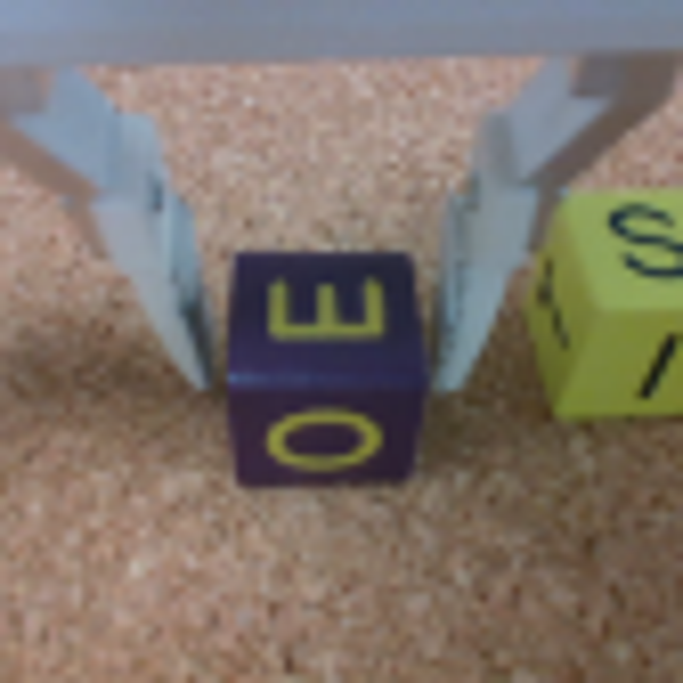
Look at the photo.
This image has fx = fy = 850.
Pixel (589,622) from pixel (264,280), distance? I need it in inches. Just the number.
3.4
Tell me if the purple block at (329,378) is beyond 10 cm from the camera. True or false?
True.
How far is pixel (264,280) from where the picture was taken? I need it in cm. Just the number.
16.1
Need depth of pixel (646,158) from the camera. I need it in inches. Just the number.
9.6
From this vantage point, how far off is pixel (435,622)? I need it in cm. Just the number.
15.4
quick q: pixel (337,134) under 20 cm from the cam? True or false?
False.
